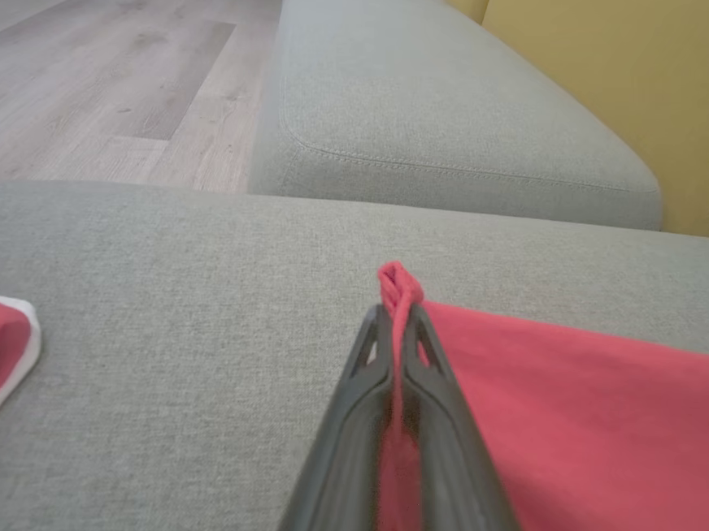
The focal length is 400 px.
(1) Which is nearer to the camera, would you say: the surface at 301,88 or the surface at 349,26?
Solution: The surface at 301,88
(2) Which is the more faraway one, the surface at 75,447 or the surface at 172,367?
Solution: The surface at 172,367
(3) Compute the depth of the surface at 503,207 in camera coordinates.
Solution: 46.8cm
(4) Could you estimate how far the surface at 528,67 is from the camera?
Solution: 79.2cm
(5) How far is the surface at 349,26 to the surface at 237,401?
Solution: 76.2cm
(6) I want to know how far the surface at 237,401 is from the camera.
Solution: 16.1cm
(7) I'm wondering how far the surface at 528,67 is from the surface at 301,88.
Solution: 53.4cm
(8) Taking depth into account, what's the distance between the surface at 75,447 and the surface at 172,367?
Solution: 4.2cm
